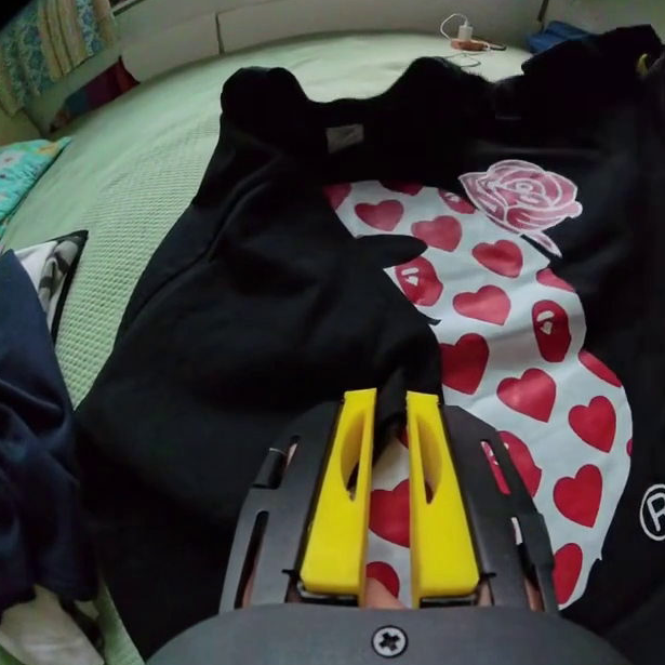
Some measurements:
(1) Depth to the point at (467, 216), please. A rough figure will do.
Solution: That's 22 centimetres.
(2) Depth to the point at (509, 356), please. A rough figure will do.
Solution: That's 16 centimetres.
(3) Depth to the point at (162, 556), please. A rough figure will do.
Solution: That's 14 centimetres.
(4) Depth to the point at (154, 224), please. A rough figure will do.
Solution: That's 27 centimetres.
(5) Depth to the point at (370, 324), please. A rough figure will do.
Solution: That's 18 centimetres.
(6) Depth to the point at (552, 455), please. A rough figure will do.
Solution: That's 13 centimetres.
